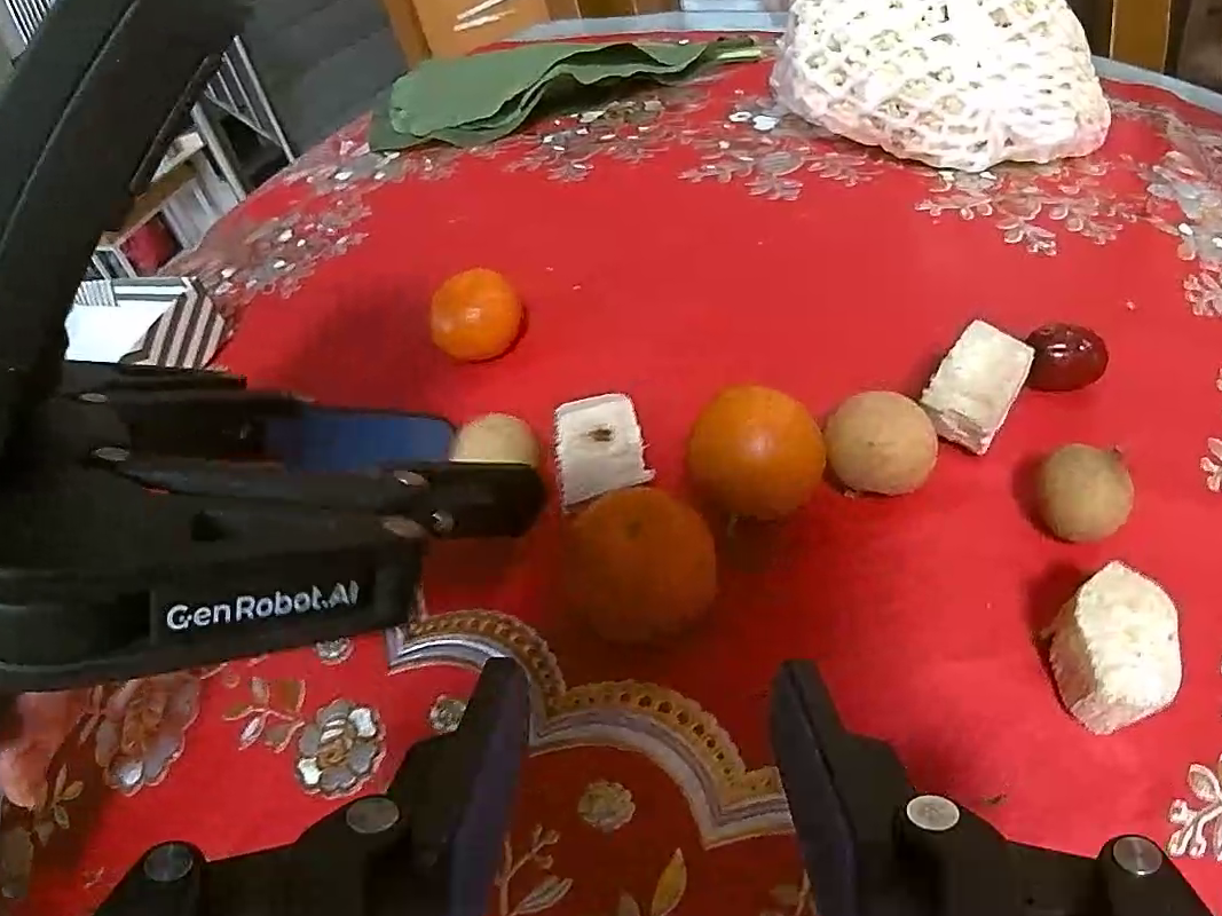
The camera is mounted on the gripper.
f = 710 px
Reading across the image the way English is read, which one comes earlier, the orange at (756, 444) or the brown ball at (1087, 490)?
The orange.
If a crop mistakenly cut the pale cut chunk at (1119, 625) out of the photo, which half was removed, right or left?
Right.
Suppose wrapping paper unrolled sideways across the frame reached the rough tan fruit at (883, 444) first and the pale cut chunk second. Which edge, right or left, did it start at?
Left.
Would the left-right distance between the brown ball and the rough tan fruit at (883, 444) start shrinking if the brown ball rolled toward the left of the picture?
Yes.
